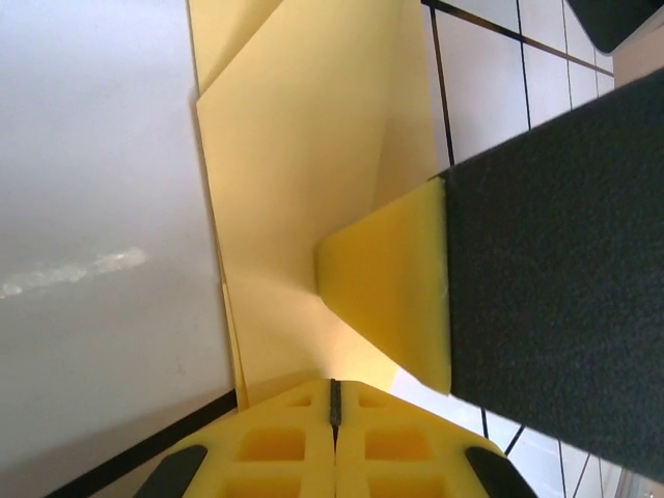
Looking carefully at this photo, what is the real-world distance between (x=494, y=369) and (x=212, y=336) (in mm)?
54

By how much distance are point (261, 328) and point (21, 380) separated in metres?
0.04

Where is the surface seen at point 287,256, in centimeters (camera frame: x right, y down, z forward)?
(-1.0, 0.1, 9.9)

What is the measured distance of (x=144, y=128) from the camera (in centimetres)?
7.5

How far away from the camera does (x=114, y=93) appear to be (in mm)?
71

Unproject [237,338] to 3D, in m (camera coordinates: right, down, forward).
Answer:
(-0.020, 0.019, 0.088)

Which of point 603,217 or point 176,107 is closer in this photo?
point 603,217

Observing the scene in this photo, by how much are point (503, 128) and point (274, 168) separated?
5.92 inches

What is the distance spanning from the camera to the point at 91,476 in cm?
6.7

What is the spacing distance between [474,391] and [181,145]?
2.72 inches

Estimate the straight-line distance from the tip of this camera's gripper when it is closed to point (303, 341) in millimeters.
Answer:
16

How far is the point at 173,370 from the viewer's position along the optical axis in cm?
7.8

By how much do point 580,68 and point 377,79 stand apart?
0.29 metres

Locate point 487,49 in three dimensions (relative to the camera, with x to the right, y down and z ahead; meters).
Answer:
(0.073, -0.093, 0.188)

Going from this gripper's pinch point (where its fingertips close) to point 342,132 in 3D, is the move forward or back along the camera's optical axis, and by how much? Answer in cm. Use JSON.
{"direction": "forward", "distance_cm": 2.0}

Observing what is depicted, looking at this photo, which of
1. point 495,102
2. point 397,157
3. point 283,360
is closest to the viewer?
point 283,360

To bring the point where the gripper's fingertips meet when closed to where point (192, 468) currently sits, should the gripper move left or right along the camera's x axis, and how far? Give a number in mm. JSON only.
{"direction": "left", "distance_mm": 21}

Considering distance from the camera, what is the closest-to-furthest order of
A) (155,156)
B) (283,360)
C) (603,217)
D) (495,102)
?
(603,217) → (155,156) → (283,360) → (495,102)

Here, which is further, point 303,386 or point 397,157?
point 397,157

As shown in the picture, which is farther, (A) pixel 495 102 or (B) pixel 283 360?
(A) pixel 495 102

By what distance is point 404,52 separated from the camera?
0.449 ft

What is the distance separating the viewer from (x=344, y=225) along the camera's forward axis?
11.4 centimetres

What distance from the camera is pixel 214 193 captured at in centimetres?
8.4

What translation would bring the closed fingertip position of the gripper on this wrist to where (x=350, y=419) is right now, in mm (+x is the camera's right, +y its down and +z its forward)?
(2, -4, -21)

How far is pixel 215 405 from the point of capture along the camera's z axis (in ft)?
0.28

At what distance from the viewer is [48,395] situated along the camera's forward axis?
0.207 feet
